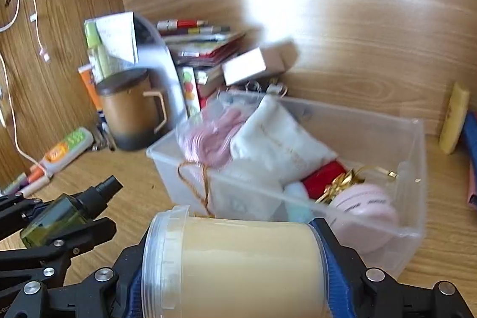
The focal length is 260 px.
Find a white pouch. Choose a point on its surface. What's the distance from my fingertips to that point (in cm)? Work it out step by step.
Where the fingertips would meet: at (239, 230), depth: about 12.9 cm
White pouch: at (271, 139), depth: about 28.1 cm
Forward = object depth - fingertip depth = 28.1 - 12.9 = 15.2 cm
Right of the fingertips: about 3.5 cm
Down from the fingertips: about -5.7 cm
Total distance = sqrt(forward^2 + right^2 + down^2) = sqrt(15.2^2 + 3.5^2 + (-5.7)^2) = 16.6 cm
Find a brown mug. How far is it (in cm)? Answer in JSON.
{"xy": [127, 97], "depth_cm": 34.9}
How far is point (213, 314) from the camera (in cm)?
7.6
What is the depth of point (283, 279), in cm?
8.4
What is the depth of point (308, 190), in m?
0.264
